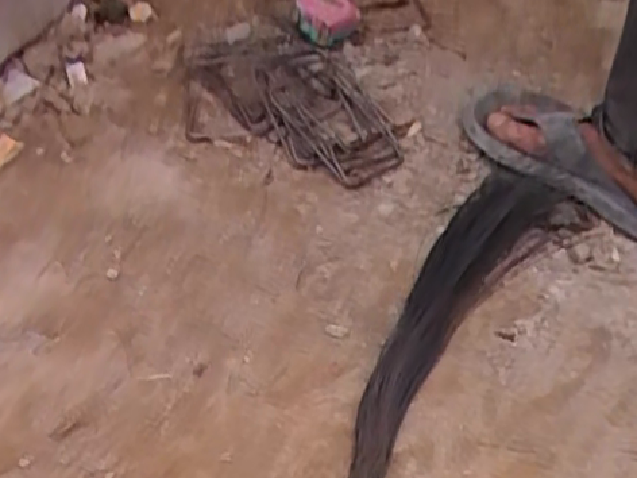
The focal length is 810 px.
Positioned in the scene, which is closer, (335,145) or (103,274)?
(103,274)

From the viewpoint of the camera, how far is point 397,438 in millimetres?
648

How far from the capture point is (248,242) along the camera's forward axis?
2.684ft

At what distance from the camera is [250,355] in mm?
708

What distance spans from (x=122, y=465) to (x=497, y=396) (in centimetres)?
31.8

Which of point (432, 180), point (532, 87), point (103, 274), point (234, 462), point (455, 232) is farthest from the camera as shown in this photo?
point (532, 87)

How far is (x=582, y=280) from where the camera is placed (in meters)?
0.820

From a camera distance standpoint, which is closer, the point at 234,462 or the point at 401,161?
the point at 234,462

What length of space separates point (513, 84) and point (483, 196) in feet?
1.074

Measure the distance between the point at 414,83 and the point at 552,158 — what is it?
27.8 cm

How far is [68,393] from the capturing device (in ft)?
2.147

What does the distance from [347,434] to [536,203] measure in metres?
0.349

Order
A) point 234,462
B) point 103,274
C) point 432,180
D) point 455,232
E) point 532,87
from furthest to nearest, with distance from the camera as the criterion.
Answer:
point 532,87
point 432,180
point 455,232
point 103,274
point 234,462

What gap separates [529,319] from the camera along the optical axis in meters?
0.770

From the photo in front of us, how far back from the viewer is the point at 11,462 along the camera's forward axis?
609mm

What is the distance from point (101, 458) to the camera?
623 mm

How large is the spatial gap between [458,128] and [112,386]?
54.5 centimetres

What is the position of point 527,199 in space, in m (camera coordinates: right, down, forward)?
(0.219, -0.042, 0.857)

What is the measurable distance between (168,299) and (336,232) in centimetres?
19.3

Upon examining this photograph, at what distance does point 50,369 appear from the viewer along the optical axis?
2.187 feet

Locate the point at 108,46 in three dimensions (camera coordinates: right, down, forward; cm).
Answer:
(-28.4, -26.1, 108.3)

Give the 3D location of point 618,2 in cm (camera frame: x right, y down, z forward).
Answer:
(45.2, -35.7, 123.5)

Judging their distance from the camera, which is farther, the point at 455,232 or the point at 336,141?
the point at 336,141
